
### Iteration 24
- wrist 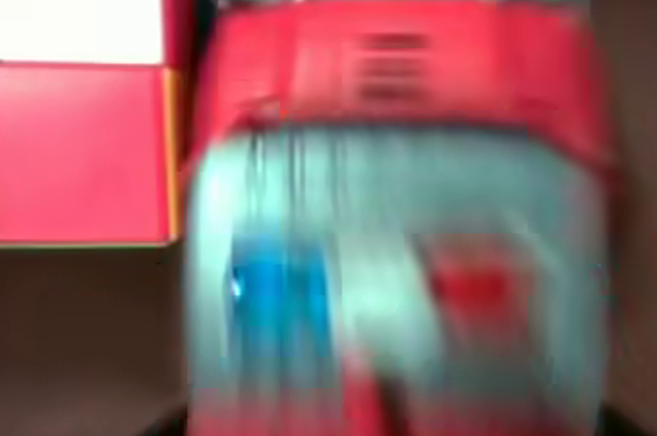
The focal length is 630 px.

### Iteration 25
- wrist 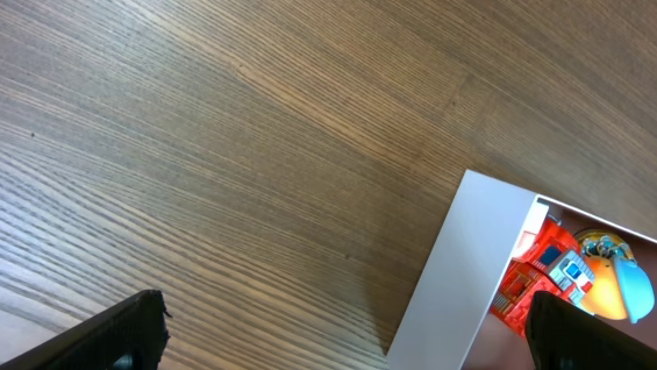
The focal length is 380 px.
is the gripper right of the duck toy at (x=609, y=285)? no
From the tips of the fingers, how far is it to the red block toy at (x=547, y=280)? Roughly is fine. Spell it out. twenty-four centimetres
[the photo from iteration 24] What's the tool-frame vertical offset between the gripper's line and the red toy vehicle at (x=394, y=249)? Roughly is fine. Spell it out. up by four centimetres
